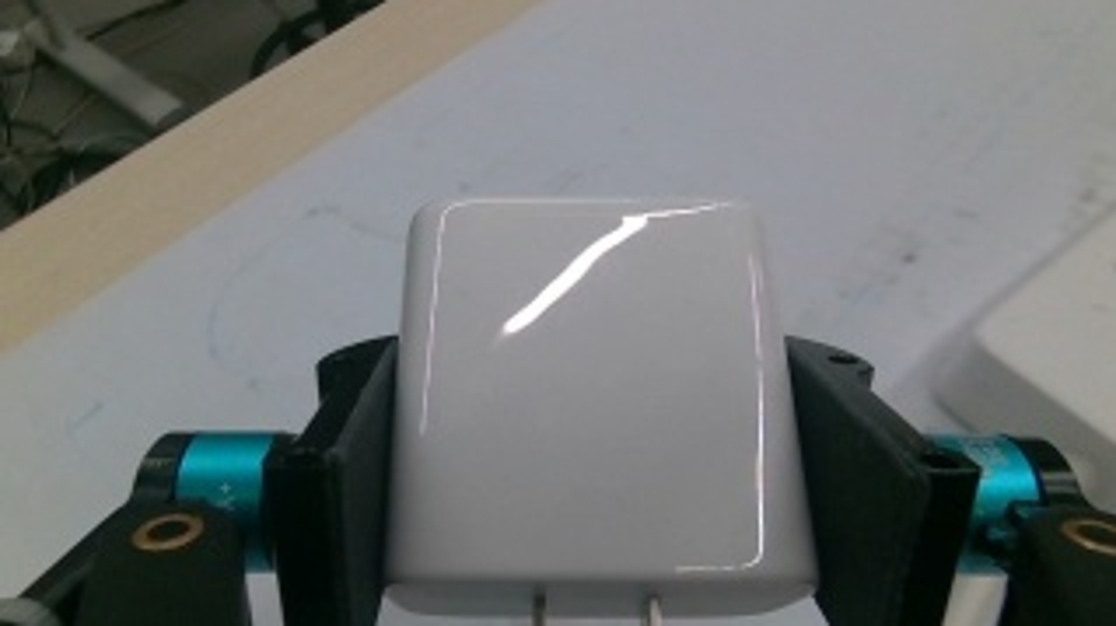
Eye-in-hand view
Operator: In pixel coordinates, is x of the power strip minus x of the glossy white plastic charger block at x=596, y=459 negative or positive?
Robot: positive
Operator: If you guide a person facing the camera toward the power strip by clock directions, with 12 straight ahead, is it closer to 3 o'clock or 9 o'clock?
Robot: 9 o'clock
Operator: Suppose scene points in front of the lens get negative z values. Which object's z is the maximum of the two, the glossy white plastic charger block at x=596, y=459 or the power strip?
Robot: the glossy white plastic charger block
Operator: In a Cartesian frame with y pointing up over the image, would subtracting the y of the glossy white plastic charger block at x=596, y=459 from the y of the power strip give a positive or negative number?
Robot: positive
Operator: With two side-by-side cameras at this spot, which would have the bigger pixel offset between views: the power strip or the glossy white plastic charger block at x=596, y=459?
Robot: the glossy white plastic charger block
Operator: If the photo were flipped upside down, which of the power strip or the glossy white plastic charger block at x=596, y=459 would end up nearer the bottom edge?
Robot: the power strip
